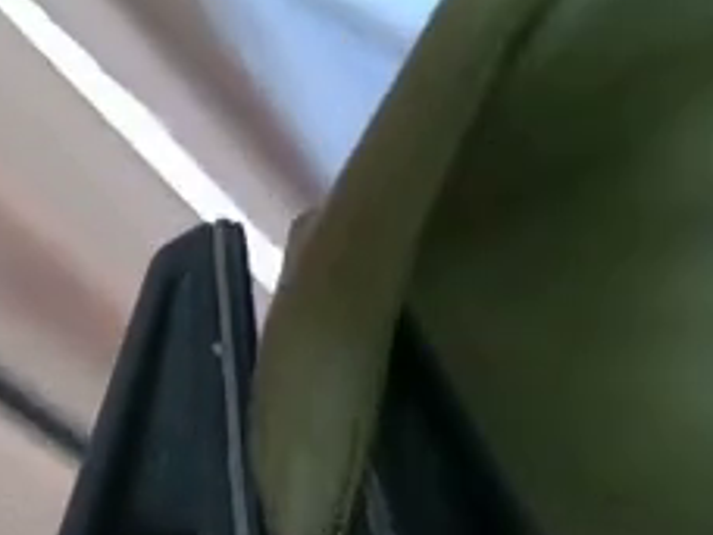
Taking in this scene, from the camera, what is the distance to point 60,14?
2.165 feet

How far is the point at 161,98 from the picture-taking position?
0.726 metres

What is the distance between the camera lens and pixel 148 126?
74.4 cm

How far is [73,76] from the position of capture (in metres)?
0.698
